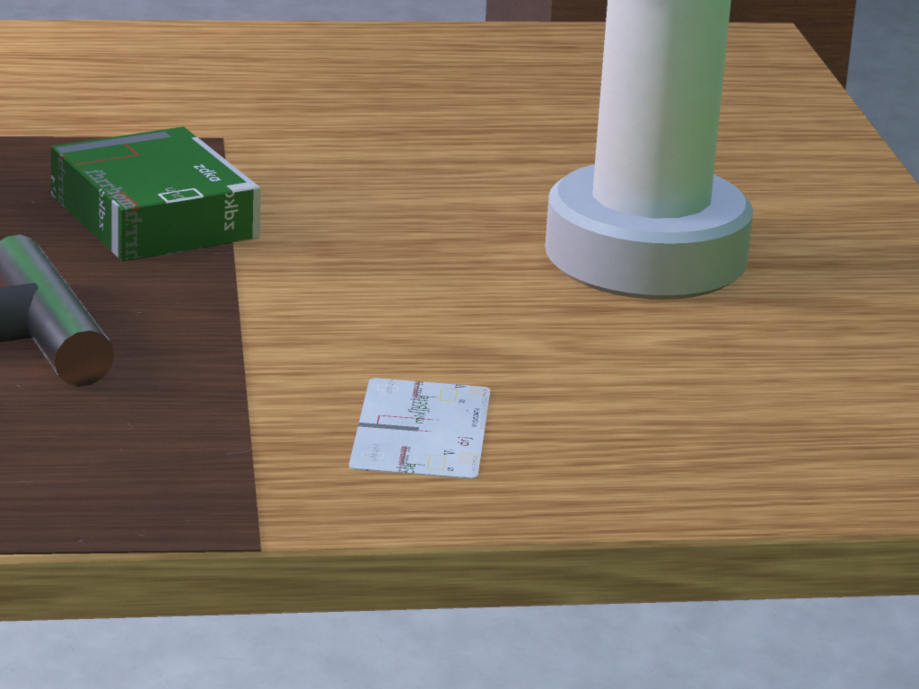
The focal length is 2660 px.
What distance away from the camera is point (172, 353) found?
119.7 cm

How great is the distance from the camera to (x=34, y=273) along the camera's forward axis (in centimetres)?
120.3

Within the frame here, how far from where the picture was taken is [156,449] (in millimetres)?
1112

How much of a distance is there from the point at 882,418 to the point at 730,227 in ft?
0.484

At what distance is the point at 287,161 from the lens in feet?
4.649

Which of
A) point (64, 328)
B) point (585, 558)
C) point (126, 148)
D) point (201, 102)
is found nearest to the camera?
point (585, 558)

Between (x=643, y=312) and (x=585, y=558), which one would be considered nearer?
(x=585, y=558)

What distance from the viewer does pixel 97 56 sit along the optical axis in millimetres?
1550

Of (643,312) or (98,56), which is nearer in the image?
(643,312)

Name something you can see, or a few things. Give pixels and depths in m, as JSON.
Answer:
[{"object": "card", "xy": [421, 429], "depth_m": 1.142}]

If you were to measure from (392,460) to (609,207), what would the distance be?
231 mm

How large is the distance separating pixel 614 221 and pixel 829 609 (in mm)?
1253

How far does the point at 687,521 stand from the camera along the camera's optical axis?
1082mm

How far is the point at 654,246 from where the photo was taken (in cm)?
126.3

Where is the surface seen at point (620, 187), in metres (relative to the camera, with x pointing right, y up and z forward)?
(0.077, 0.076, 1.279)

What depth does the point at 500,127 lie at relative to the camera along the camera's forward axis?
4.851 ft

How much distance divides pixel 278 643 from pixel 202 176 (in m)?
1.100

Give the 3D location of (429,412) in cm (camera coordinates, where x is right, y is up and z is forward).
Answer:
(-1.3, -2.9, 115.7)
